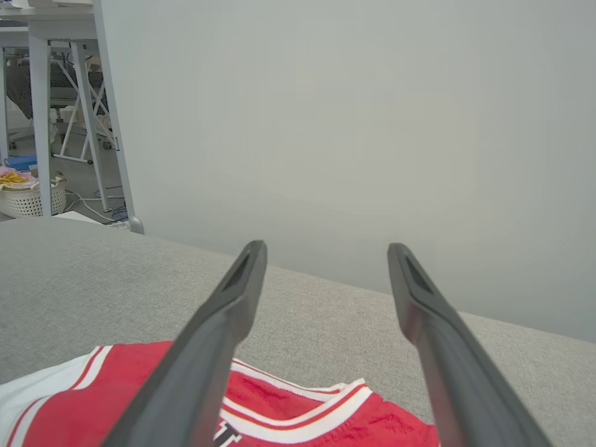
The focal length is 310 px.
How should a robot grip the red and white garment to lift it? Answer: Pinch a fold of fabric gently
Which is the closer of the two, the pale wall panel located at 385,123 or pixel 71,423? Use a full sentence. Answer: In this photo, of the pale wall panel located at 385,123 and pixel 71,423, the one closer to the camera is pixel 71,423.
Estimate how far from the lens pixel 436,148 is. Use millimetres. Use a full sentence. Answer: From where the picture was taken, pixel 436,148 is about 506 mm away.
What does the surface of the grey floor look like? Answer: It has a fine, speckled texture like short carpet.
Which object has the greater depth, pixel 290,127 or pixel 20,261? Use a full sentence. Answer: Between pixel 20,261 and pixel 290,127, the one that lies farther from the camera is pixel 290,127.
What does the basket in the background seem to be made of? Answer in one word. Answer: Plastic
Is pixel 206,257 further away from the camera than pixel 570,359? Answer: Yes
